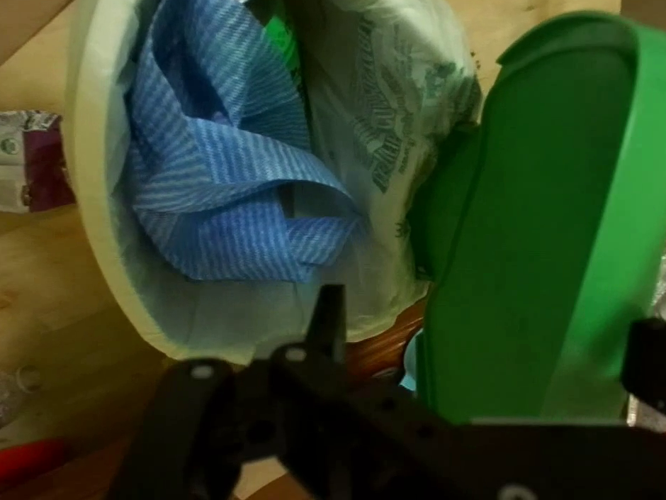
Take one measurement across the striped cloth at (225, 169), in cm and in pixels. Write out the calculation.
True size ≈ 17.8 cm
Edge pixels: (153, 20), (278, 279)
Apparent size = √((278 − 153)² + (279 − 20)²) = 288 px
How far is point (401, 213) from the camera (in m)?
0.325
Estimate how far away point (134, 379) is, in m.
0.605
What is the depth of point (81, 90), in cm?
24.5
